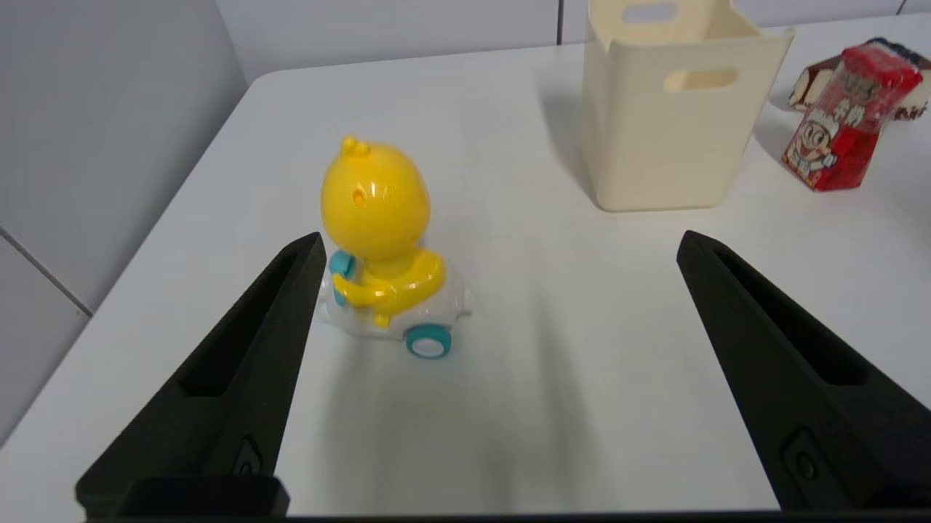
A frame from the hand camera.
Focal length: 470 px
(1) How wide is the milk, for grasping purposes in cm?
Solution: 4.6
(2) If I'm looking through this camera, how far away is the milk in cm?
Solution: 31.8
